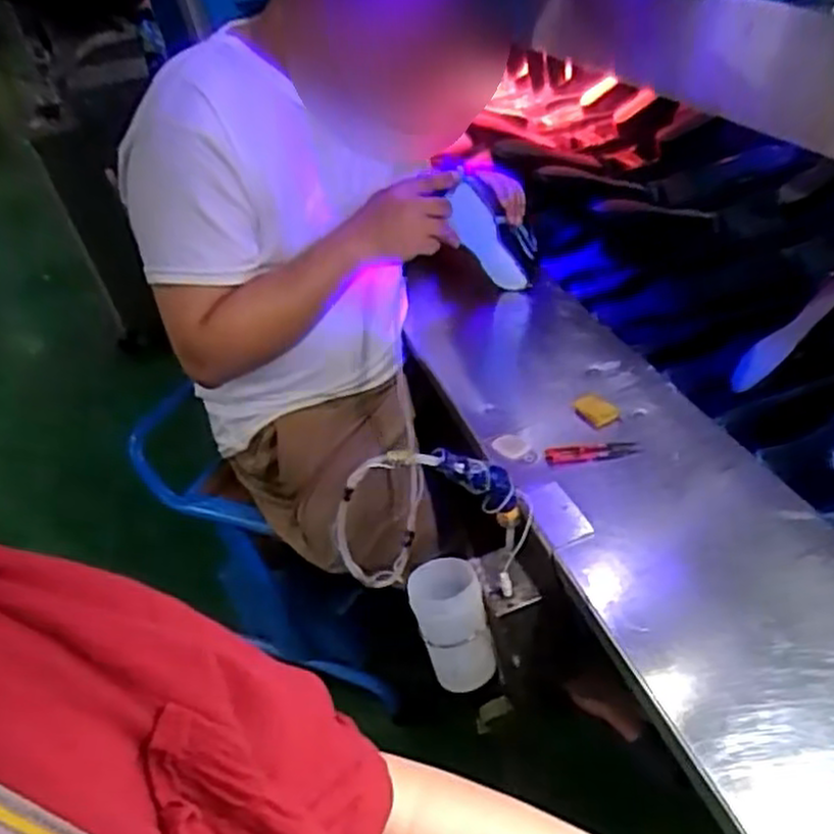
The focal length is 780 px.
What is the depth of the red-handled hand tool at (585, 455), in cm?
85.4
